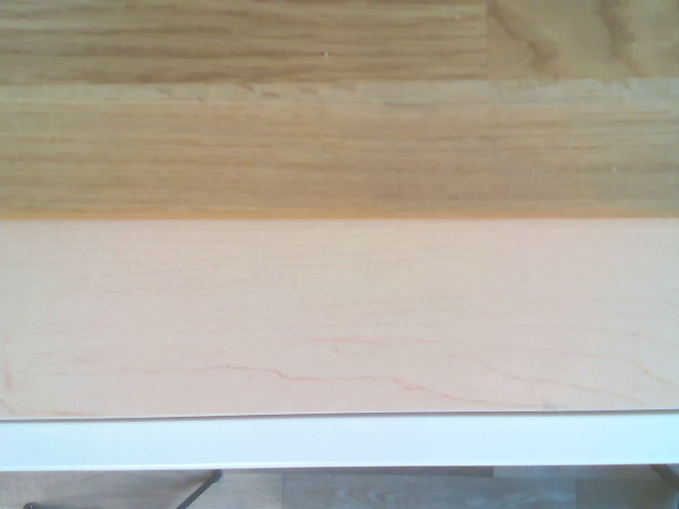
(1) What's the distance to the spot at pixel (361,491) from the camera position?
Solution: 0.635 m.
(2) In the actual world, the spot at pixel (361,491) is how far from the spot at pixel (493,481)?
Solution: 0.129 m.
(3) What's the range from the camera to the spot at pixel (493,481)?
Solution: 0.630 m.
